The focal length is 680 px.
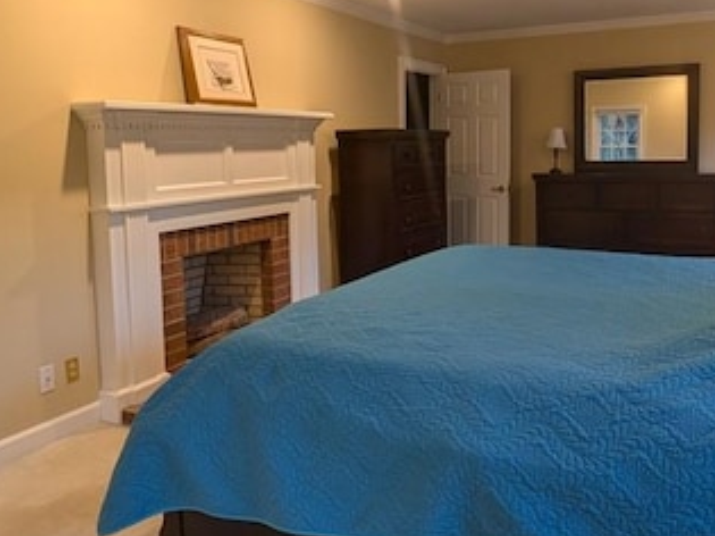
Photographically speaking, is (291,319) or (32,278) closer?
(291,319)

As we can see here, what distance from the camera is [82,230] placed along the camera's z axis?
334cm

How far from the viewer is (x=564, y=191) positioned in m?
5.62

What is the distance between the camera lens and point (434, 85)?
627cm

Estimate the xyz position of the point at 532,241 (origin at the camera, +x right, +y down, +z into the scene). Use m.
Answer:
(1.66, -0.26, 6.26)

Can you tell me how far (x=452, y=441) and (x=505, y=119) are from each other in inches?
188

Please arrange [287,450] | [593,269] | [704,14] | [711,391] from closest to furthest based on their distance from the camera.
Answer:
[711,391]
[287,450]
[593,269]
[704,14]

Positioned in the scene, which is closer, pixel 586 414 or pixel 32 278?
pixel 586 414

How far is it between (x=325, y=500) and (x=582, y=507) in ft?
2.19

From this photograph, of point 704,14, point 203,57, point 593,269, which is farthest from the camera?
point 704,14

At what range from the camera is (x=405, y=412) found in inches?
69.4

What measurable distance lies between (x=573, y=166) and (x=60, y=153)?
428 cm

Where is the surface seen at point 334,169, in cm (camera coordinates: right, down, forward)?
(-15, -76, 511)

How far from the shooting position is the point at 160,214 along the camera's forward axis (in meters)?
3.53

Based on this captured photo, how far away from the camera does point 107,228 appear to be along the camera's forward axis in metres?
3.32

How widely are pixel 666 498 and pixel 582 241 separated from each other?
4.41m

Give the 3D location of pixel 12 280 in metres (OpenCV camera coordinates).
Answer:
(-1.45, 0.04, 3.07)

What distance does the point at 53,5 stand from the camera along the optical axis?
3078mm

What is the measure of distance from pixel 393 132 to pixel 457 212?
1707mm

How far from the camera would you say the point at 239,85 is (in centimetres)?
403

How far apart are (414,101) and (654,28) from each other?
7.11 ft

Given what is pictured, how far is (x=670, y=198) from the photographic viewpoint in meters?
5.25
